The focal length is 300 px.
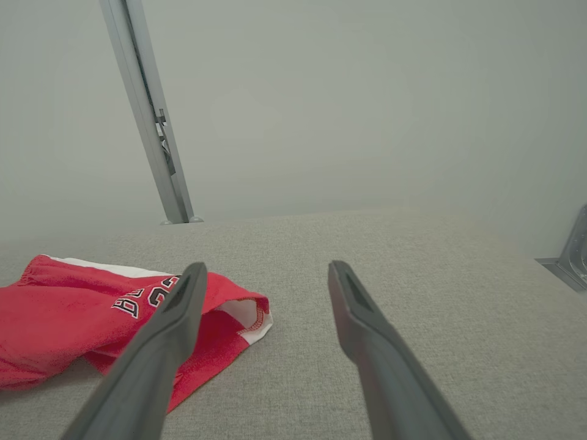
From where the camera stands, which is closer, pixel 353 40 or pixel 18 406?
pixel 18 406

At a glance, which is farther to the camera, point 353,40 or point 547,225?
point 547,225

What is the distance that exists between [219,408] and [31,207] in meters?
0.837

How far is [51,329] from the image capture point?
195mm

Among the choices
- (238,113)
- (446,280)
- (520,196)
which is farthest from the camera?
(520,196)

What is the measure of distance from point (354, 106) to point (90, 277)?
577 millimetres

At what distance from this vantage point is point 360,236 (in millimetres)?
394

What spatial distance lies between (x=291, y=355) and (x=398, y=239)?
0.221 m

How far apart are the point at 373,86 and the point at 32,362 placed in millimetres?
675

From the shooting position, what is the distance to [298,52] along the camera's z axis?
1.994 ft

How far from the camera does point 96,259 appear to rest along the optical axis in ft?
1.176

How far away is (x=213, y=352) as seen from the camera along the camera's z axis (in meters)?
0.220

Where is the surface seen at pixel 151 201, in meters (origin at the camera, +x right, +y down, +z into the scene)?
(-0.355, -0.046, 0.728)

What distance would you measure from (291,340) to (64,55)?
718mm

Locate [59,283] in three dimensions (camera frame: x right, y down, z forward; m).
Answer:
(-0.234, 0.063, 0.272)

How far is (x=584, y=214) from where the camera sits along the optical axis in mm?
737

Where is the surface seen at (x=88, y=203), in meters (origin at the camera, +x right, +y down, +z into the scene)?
(-0.521, -0.045, 0.718)

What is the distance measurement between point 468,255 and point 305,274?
7.32 inches

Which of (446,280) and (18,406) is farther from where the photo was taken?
(446,280)

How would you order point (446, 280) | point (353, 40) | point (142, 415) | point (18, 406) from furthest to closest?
point (353, 40) > point (446, 280) > point (18, 406) > point (142, 415)

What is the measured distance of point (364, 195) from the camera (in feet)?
2.435

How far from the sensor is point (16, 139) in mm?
639

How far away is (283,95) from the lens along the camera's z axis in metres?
0.641
